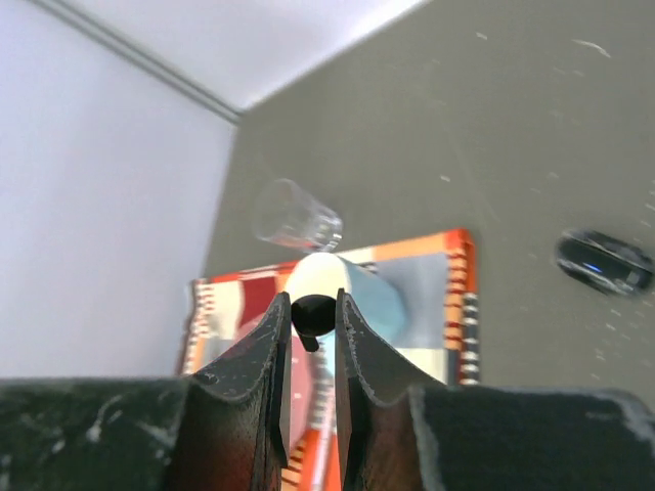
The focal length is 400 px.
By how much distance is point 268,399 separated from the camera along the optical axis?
0.061 m

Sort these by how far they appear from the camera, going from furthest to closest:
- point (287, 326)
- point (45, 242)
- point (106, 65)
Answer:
1. point (106, 65)
2. point (45, 242)
3. point (287, 326)

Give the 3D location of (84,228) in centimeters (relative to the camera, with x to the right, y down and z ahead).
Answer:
(-42.2, -3.5, 69.0)

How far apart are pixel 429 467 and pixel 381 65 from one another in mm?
645

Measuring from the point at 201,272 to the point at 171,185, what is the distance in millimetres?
186

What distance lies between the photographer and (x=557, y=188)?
358mm

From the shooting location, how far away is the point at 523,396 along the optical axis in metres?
0.034

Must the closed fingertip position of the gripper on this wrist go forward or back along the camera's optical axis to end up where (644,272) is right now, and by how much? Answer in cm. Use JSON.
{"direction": "forward", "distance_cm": 12.8}

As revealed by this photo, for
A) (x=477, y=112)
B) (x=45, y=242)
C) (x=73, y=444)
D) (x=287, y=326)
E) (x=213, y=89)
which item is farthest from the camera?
(x=213, y=89)

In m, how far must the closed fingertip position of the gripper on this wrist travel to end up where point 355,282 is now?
0.206

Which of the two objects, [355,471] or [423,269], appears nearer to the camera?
[355,471]

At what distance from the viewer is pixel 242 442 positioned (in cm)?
5.2

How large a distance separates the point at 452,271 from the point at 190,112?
2.334 feet

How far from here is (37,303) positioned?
629 mm

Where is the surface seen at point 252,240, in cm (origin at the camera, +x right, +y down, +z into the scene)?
(-13.0, -1.4, 69.5)

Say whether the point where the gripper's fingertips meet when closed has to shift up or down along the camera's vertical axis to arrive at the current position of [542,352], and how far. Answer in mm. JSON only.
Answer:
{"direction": "down", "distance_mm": 64}

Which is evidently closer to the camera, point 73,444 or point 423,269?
point 73,444

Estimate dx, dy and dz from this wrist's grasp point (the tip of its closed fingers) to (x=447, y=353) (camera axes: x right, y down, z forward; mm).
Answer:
(114, 76, 218)

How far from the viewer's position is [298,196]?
488 millimetres

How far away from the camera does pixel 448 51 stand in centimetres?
51.2

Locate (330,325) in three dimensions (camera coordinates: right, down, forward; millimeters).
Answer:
(1, 29, 149)

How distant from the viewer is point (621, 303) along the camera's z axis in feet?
0.977

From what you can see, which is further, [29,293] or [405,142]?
[29,293]

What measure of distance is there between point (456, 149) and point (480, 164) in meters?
0.040

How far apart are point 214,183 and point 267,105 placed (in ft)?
0.666

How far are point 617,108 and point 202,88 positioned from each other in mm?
777

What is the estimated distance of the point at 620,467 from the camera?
1.20 inches
